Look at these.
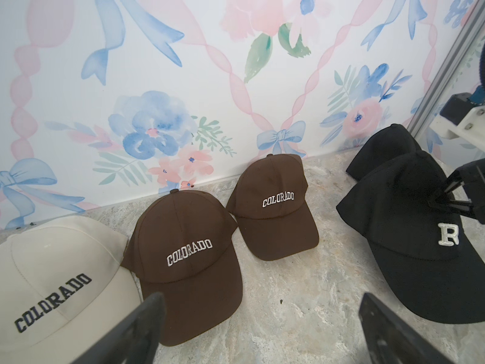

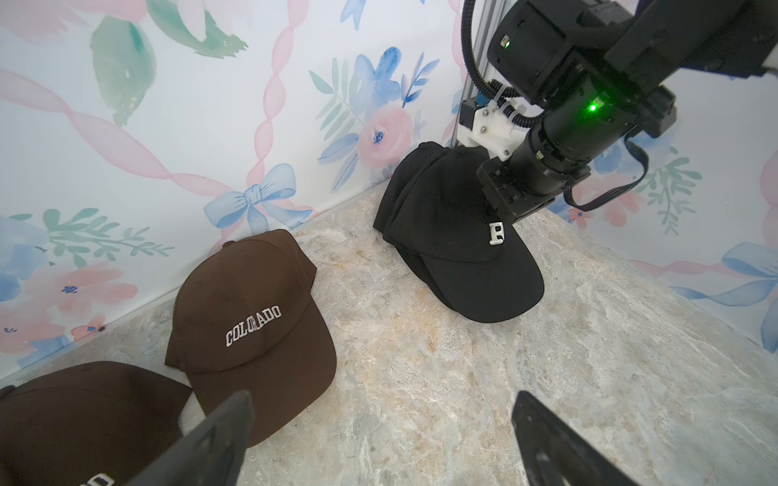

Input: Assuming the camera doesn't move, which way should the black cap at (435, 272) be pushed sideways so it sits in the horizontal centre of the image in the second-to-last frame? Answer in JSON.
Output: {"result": "left"}
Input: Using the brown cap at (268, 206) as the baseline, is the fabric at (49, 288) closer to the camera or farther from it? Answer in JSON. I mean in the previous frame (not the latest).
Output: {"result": "closer"}
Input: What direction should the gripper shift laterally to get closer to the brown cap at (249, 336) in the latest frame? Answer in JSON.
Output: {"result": "left"}
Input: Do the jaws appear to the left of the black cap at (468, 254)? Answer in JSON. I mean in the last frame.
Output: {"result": true}
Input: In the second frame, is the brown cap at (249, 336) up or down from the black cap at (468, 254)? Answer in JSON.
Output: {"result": "down"}
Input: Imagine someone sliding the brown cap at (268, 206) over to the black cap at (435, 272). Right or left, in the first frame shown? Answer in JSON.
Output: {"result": "right"}
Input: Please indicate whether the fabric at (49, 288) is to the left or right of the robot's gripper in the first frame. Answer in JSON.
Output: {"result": "left"}
